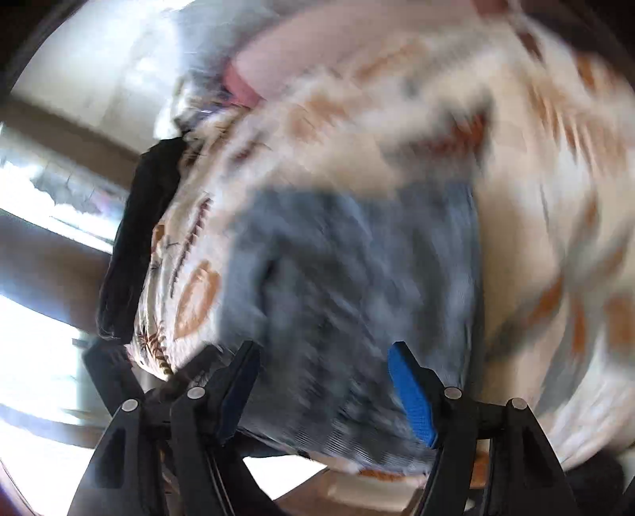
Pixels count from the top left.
Depth reading at point (x=378, y=362)? A rough figure will do.
Answer: about 14 cm
Which one is more distant from the lens: point (x=254, y=142) or point (x=168, y=120)?
Answer: point (x=168, y=120)
i need the depth for the black garment at (x=139, y=246)
A rough figure will do.
Answer: about 56 cm
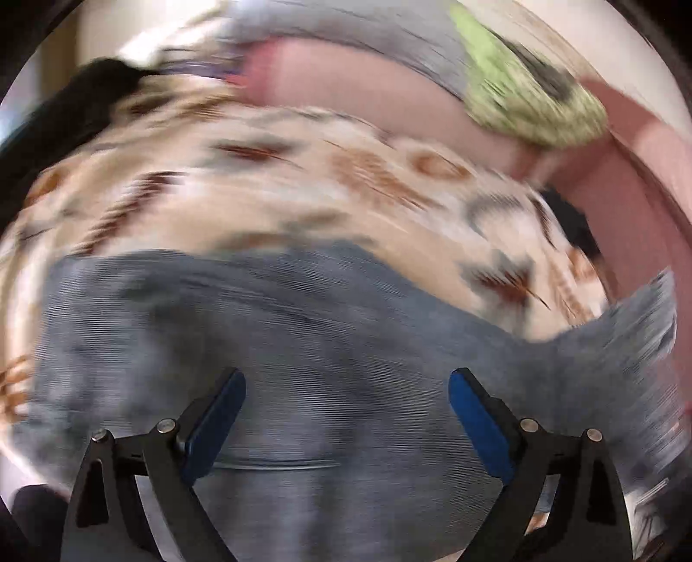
Depth reading at point (x=549, y=178)? A rough figure will do.
Answer: about 53 cm
Which one is more distant from the lens: point (x=125, y=257) or point (x=571, y=313)?
Answer: point (x=571, y=313)
i need the depth for point (x=242, y=242)
A rough figure will do.
Answer: about 22 cm
